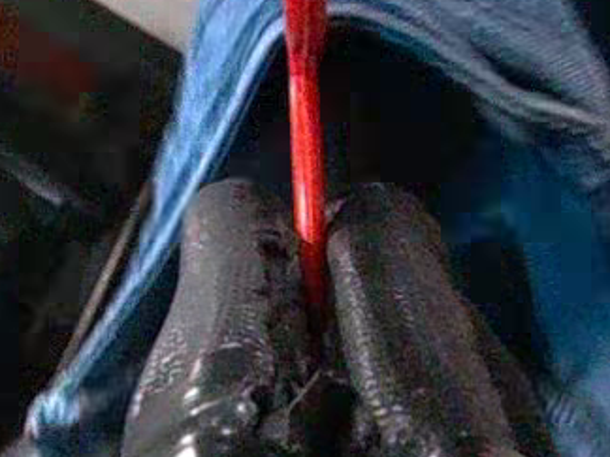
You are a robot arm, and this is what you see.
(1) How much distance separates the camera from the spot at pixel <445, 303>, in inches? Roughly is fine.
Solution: 3 inches
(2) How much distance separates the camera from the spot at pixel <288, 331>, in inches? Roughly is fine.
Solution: 3 inches
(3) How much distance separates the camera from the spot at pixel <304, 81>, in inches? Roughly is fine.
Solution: 3 inches
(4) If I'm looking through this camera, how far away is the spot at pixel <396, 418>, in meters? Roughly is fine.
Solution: 0.06 meters
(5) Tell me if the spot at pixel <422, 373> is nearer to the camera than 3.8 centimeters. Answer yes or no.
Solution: No
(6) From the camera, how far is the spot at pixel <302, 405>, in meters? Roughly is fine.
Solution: 0.06 meters
